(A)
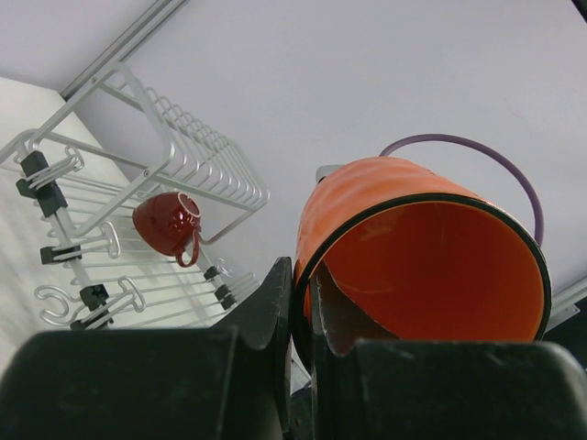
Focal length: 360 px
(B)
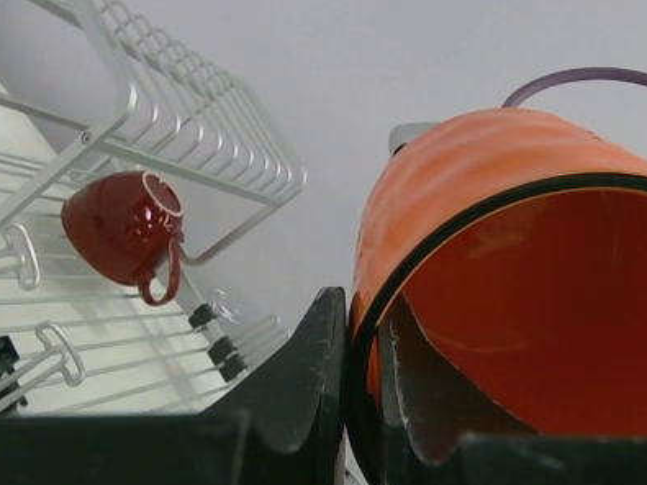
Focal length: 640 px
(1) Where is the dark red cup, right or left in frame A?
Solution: left
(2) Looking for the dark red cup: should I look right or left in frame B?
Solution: left
